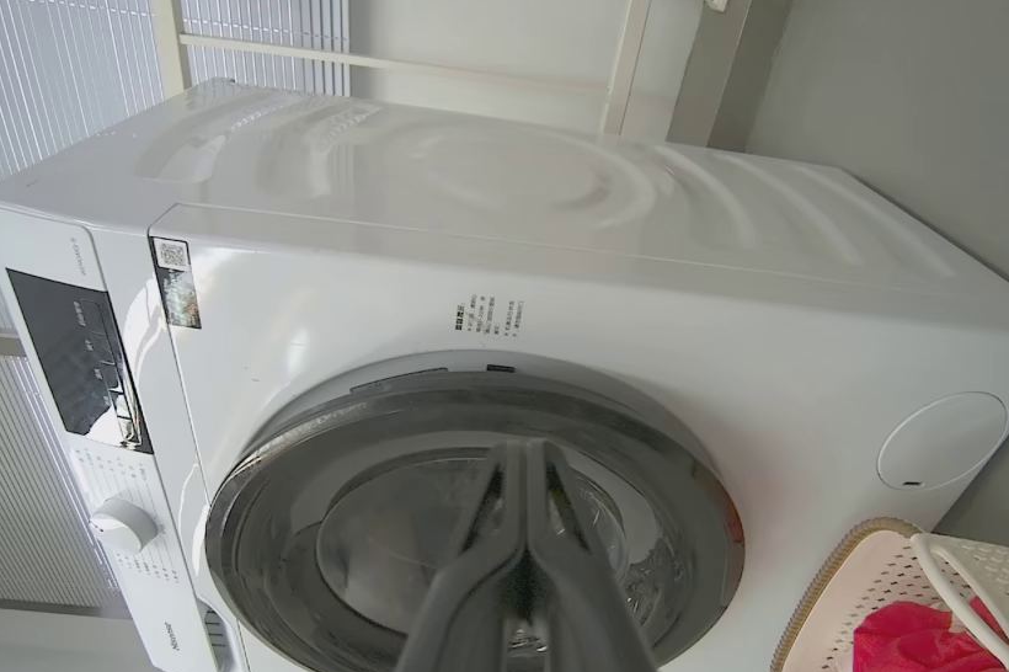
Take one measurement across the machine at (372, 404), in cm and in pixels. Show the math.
Real size ≈ 72.8 cm
Edge pixels: (28, 356), (965, 489)
Size in pixels = √((965 − 28)² + (489 − 356)²) = 946 px
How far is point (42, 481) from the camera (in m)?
1.51
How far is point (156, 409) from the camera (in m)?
0.43
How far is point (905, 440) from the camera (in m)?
0.46
